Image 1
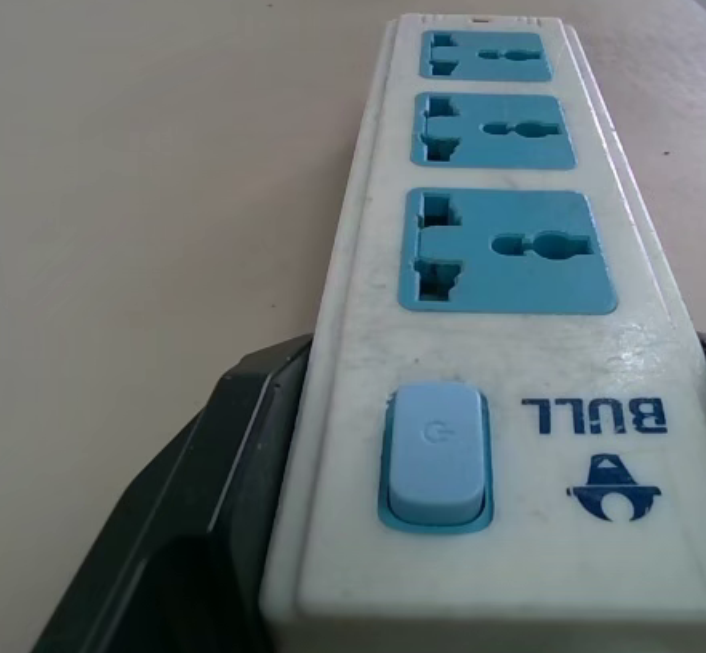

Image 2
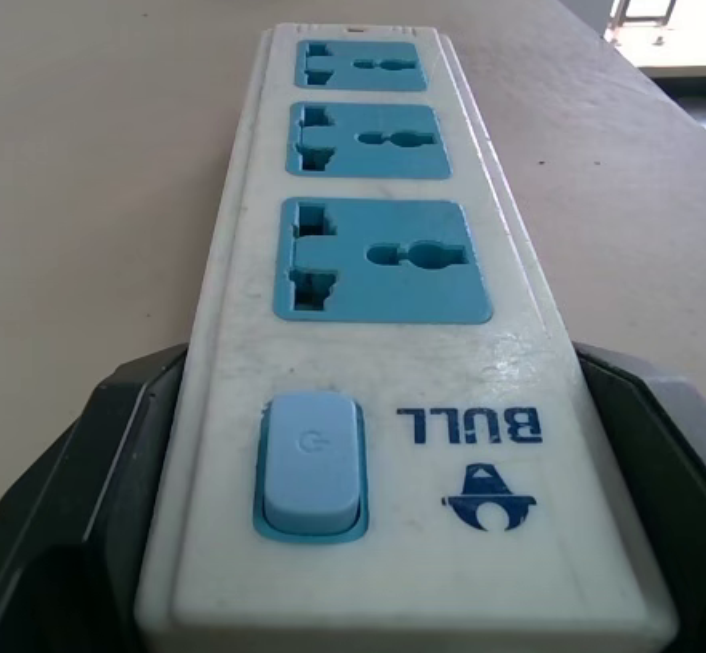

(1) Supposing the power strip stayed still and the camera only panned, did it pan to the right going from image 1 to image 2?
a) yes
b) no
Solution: a
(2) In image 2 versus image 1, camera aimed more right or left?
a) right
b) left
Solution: a
